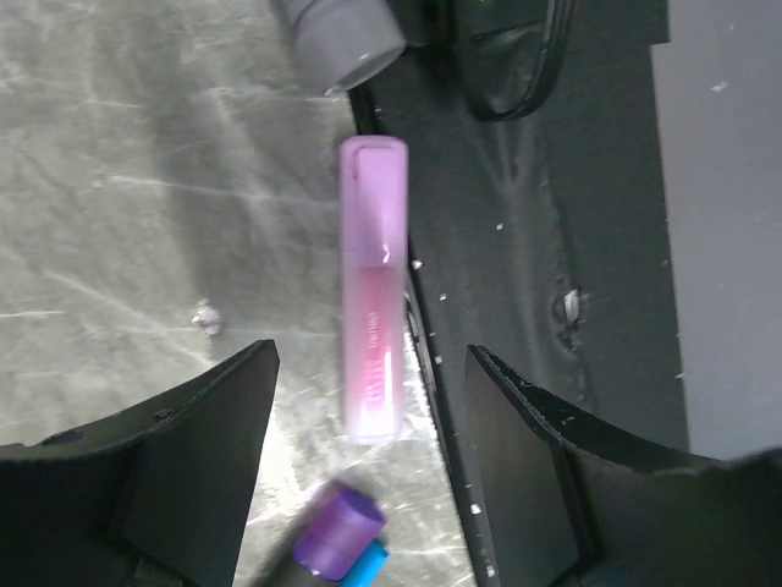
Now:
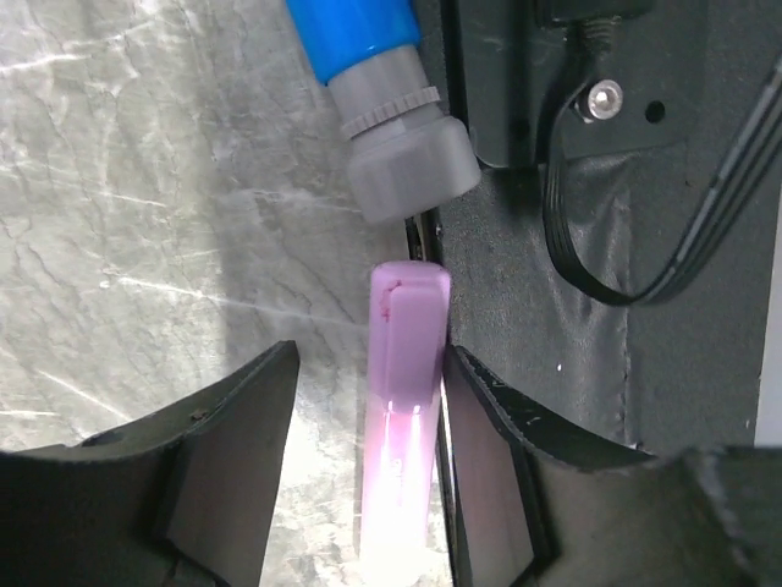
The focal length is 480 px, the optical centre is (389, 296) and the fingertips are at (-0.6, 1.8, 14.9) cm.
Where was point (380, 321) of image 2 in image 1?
[351, 183]
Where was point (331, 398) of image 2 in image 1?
[307, 273]
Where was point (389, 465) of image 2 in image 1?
[366, 332]
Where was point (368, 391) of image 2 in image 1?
[341, 258]
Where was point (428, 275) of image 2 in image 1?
[384, 142]
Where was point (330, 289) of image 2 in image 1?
[294, 171]
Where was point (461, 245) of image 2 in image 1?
[400, 122]
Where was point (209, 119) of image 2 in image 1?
[174, 28]
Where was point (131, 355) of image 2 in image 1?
[126, 248]
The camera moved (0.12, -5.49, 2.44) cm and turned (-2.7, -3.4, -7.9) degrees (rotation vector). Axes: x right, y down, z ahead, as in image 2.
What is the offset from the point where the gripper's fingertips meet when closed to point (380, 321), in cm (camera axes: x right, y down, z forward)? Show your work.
Match in image 1: (351, 183)
Lens distortion: small
Corrected for the turn = (351, 183) rotated by (2.7, 3.4, 7.9) degrees = (397, 157)
Parallax in y = 157 - 321 = -164 px
Pixels from centre = 157 - 296 = -139 px
Depth = (focal length · move down - pixels from centre · move ahead) / parallax = (480 · (-5.49) - (-139) · 2.44) / (-164) = (-2635.2 - (-339.16)) / (-164) = -2296.04 / (-164) = 14.0 cm
Right of the camera = (x - centre x) · depth / focal length = (380 - 389) · 14.0 / 480 = -0.3 cm
Down from the camera = (y - centre y) · depth / focal length = (321 - 296) · 14.0 / 480 = 0.7 cm
From the fingertips = (right, down, depth) - fingertips = (-0.3, 0.7, 14.0) - (-0.6, 1.8, 14.9) = (0.3, -1.1, -0.9) cm
Is that point where the fingertips would close? maybe
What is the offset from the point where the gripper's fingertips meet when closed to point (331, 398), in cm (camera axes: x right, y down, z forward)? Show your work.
Match in image 1: (307, 273)
Lens distortion: small
Corrected for the turn = (307, 273) rotated by (2.7, 3.4, 7.9) degrees = (341, 242)
Parallax in y = 242 - 398 = -156 px
Pixels from centre = 242 - 296 = -54 px
Depth = (focal length · move down - pixels from centre · move ahead) / parallax = (480 · (-5.49) - (-54) · 2.44) / (-156) = (-2635.2 - (-131.76)) / (-156) = -2503.44 / (-156) = 16.0 cm
Right of the camera = (x - centre x) · depth / focal length = (331 - 389) · 16.0 / 480 = -1.9 cm
Down from the camera = (y - centre y) · depth / focal length = (398 - 296) · 16.0 / 480 = 3.4 cm
From the fingertips = (right, down, depth) - fingertips = (-1.9, 3.4, 16.0) - (-0.6, 1.8, 14.9) = (-1.3, 1.6, 1.1) cm
Is that point where the fingertips would close? no
